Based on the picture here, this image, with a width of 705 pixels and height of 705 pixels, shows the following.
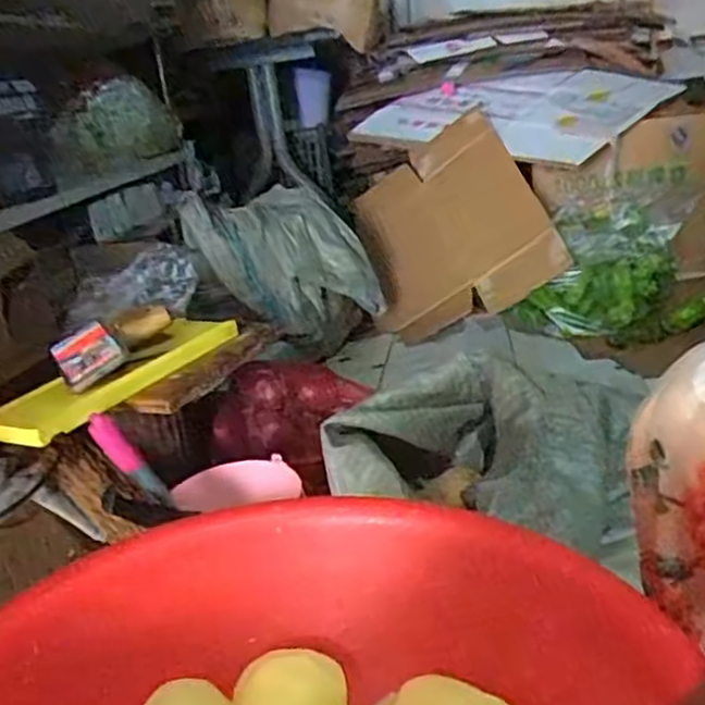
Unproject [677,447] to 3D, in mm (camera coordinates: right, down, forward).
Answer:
(155, 46, 361)

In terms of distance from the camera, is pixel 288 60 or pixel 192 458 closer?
pixel 192 458

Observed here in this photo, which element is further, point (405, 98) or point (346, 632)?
point (405, 98)

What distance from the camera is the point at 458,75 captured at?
231.9 cm

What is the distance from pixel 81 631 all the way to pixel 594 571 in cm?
29.1

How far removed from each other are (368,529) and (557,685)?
143mm

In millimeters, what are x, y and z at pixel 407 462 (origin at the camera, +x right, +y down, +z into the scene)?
(74, 149, 1021)

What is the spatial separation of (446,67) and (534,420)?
1713 mm

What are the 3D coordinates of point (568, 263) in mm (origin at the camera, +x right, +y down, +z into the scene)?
(513, -211, 1795)

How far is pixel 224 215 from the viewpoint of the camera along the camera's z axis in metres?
1.620

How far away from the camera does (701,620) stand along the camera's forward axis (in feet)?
1.235

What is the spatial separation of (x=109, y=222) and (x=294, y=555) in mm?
1359

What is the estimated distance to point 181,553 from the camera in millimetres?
459

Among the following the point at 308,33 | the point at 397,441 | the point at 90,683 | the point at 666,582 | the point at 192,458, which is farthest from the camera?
the point at 308,33

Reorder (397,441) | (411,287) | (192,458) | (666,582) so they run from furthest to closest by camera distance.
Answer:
1. (411,287)
2. (192,458)
3. (397,441)
4. (666,582)

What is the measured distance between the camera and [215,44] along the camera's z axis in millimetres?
2239

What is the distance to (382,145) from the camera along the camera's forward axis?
2.481 metres

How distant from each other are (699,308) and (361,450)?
1168mm

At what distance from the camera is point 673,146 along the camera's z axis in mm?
2022

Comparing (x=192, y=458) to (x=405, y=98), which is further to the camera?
(x=405, y=98)

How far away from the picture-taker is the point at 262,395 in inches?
47.54

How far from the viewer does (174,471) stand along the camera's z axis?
3.487ft

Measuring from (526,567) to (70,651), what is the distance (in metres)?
0.266
